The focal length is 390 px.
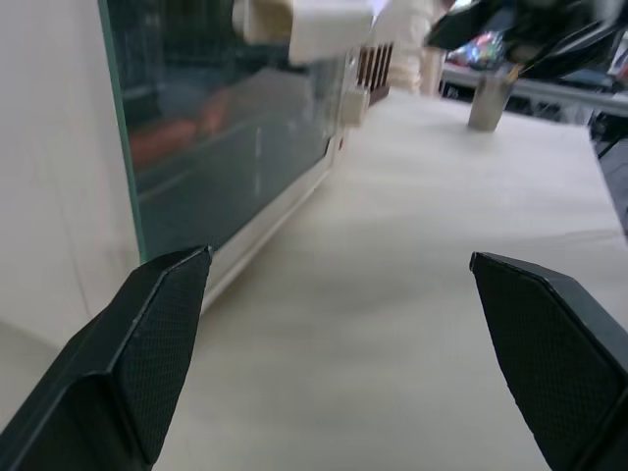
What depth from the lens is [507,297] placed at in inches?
3.32

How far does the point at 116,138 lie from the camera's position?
11.2cm

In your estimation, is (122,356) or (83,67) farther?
(83,67)

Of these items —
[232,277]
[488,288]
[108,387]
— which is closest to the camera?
[108,387]

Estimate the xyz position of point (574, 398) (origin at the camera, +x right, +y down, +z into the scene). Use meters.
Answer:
(0.044, 0.027, 0.063)

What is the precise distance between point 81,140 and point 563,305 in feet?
0.413

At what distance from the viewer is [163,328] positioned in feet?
0.229

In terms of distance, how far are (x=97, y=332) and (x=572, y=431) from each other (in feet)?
0.263

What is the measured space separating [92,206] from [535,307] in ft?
0.408

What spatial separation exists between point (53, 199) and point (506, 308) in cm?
13.6

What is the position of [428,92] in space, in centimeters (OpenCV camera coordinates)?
(26.7, -33.0, 87.4)

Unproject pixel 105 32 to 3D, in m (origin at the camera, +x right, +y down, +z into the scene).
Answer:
(-0.053, -0.053, 0.099)

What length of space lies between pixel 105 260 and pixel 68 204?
0.022 m

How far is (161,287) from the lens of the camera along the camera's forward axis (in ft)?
0.233

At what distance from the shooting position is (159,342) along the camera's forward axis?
6.8 centimetres

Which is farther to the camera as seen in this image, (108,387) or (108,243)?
(108,243)

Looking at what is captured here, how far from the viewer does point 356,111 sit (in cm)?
34.0

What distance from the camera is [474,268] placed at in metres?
0.102

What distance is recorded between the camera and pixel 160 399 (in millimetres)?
68

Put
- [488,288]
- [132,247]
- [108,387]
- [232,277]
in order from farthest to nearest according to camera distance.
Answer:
1. [232,277]
2. [132,247]
3. [488,288]
4. [108,387]

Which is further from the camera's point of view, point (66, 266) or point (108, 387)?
point (66, 266)

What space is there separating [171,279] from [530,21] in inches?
10.96

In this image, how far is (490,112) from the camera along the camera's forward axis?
2.125 feet
